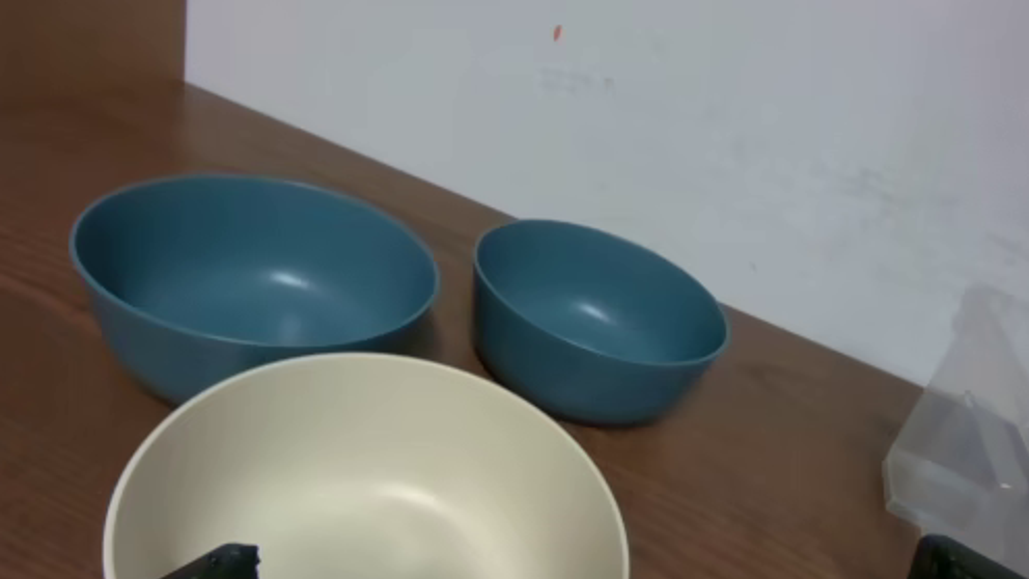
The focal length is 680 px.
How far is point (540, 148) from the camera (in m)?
0.592
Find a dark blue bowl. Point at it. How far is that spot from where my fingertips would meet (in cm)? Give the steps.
Where the fingertips would meet: at (564, 576), depth ≈ 9.5 cm
Dark blue bowl: at (249, 272), depth ≈ 40.2 cm
Forward = object depth - fingertip depth = 40.2 - 9.5 = 30.7 cm
Right of the fingertips ≈ -19.2 cm
Down from the fingertips ≈ -7.3 cm
Straight-line distance = sqrt(forward^2 + right^2 + down^2) = sqrt(30.7^2 + (-19.2)^2 + (-7.3)^2) = 36.9 cm
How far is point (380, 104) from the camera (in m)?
0.613
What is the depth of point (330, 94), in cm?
62.2
